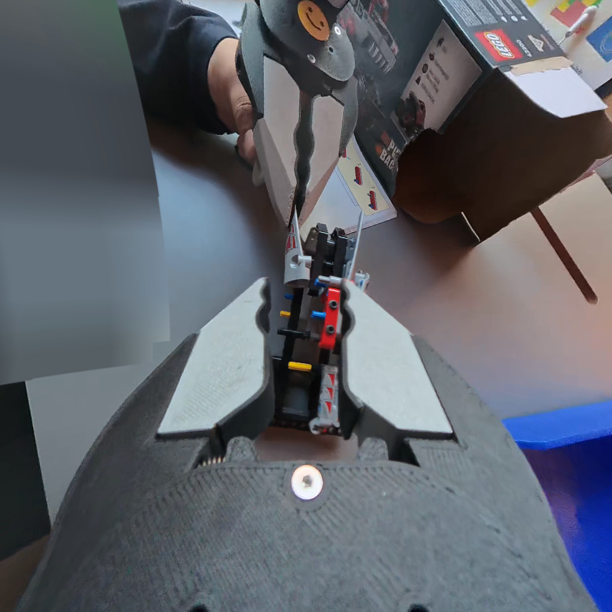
The red beam at pixel (331, 317) has a depth from the camera of 0.16 meters.
From the look of it, the grey panel at pixel (295, 255) is 0.16 meters from the camera.
The range from the camera to the opened box at pixel (463, 83) is 0.20 meters.
